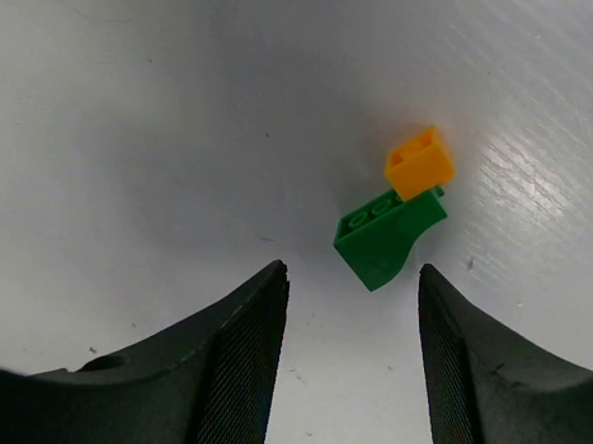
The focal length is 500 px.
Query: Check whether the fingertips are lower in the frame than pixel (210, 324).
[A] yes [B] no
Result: B
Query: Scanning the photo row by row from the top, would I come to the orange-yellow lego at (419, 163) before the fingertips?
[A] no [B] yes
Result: B
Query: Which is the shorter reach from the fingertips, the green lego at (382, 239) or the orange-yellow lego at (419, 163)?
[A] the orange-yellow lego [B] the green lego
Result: B
